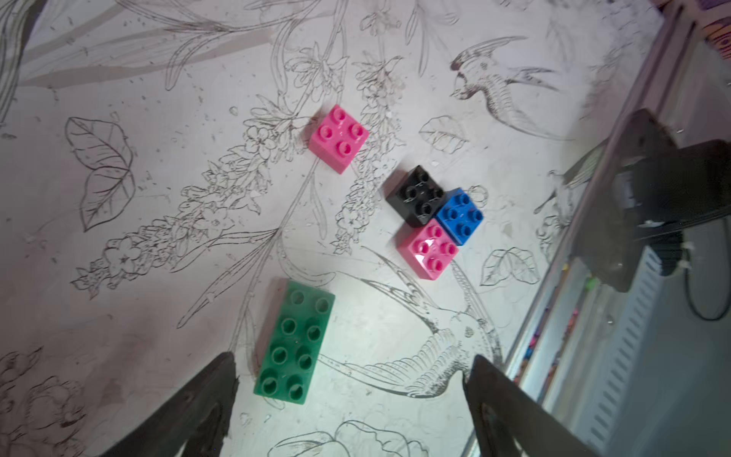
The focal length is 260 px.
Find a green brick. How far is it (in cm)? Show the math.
Pixel: (294, 342)
Opposite edges: (271, 336), (320, 350)
Size in the image = √((320 − 271)² + (350 − 336)²) = 51 px
Actual size ≈ 3.2 cm
Distance from the camera = focal length × actual size ÷ size in the image = 260 × 3.2 ÷ 51 = 16.3 cm
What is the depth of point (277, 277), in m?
0.179
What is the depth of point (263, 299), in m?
0.175
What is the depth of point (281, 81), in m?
0.196
